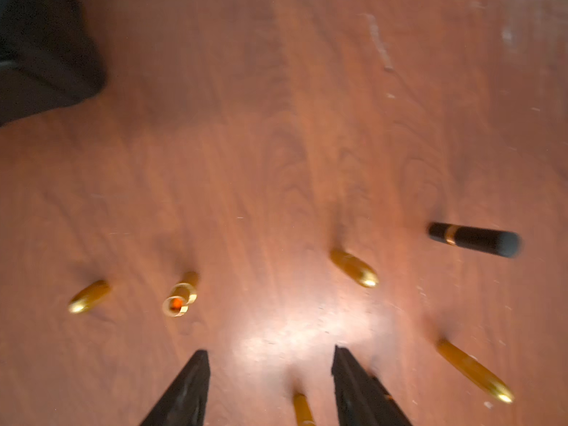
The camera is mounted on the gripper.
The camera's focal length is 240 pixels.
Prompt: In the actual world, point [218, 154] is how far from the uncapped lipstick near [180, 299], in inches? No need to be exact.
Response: 5

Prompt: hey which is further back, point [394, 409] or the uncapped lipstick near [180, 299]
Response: uncapped lipstick near [180, 299]

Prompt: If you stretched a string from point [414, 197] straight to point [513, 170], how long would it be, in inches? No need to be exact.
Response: 5

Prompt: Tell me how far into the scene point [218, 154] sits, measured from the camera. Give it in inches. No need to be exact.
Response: 10

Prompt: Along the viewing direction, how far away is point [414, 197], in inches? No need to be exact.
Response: 11

